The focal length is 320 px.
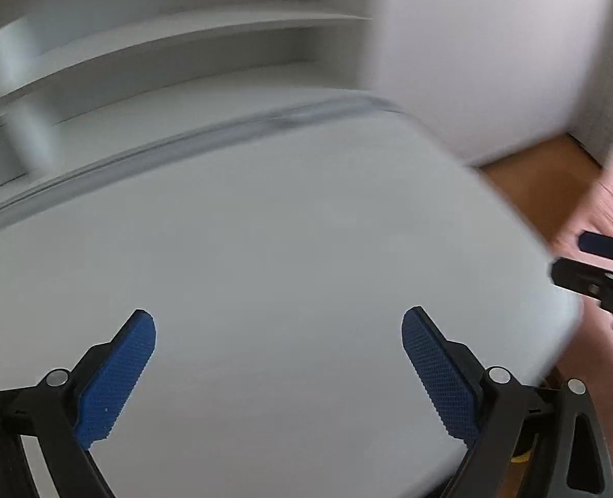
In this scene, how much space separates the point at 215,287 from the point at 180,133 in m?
0.218

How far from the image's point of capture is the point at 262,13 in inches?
12.82

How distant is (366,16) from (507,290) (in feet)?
1.287

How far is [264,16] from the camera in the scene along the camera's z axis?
0.317 meters

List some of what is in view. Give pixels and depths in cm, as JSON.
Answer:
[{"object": "white desk", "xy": [254, 251], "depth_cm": 26.1}]

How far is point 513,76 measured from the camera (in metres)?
0.963

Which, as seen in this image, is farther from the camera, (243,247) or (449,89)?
(449,89)

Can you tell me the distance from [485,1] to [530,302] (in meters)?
0.921

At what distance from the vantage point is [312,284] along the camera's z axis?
0.815 feet

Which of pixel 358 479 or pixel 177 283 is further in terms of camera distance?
pixel 177 283

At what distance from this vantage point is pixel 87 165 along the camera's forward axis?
0.995 ft

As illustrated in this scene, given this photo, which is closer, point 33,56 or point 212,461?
point 212,461

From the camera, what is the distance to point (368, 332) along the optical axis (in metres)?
0.229

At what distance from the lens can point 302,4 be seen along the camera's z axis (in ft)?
1.250

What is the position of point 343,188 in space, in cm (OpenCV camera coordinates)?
(3.8, -6.0, 31.4)

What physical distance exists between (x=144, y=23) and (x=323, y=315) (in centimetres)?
42.8

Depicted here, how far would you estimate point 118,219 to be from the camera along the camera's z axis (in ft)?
0.867

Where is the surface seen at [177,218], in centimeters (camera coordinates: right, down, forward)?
(-11.9, -2.7, 27.3)
